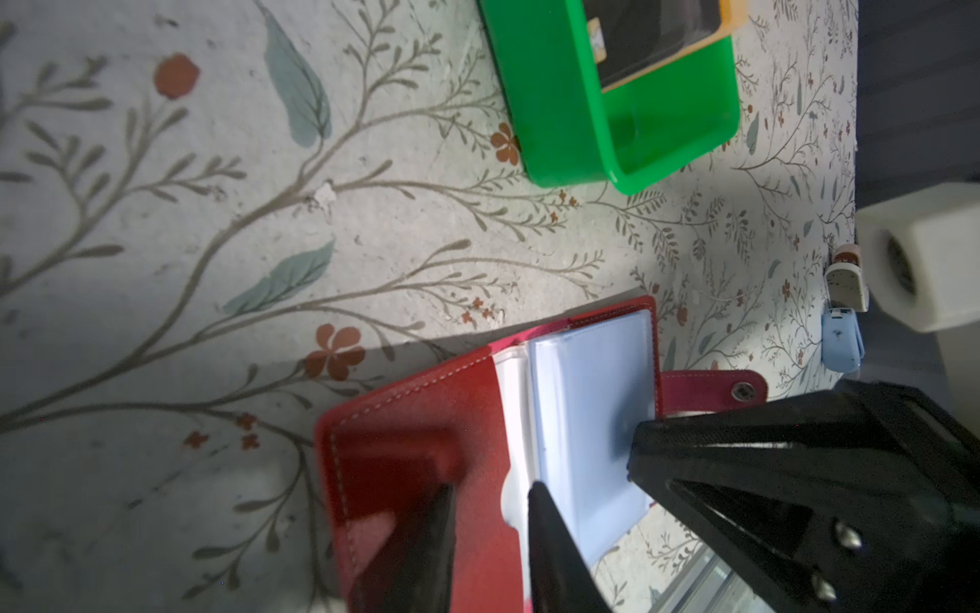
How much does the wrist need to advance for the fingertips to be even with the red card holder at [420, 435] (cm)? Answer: 1.4 cm
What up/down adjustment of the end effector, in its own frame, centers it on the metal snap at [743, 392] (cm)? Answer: down: 2.7 cm
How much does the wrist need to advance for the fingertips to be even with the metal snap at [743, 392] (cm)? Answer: 7.5 cm
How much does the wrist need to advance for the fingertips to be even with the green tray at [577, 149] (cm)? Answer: 4.7 cm
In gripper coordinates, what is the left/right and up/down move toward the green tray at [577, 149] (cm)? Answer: right: 2.7 cm, then up: 8.1 cm
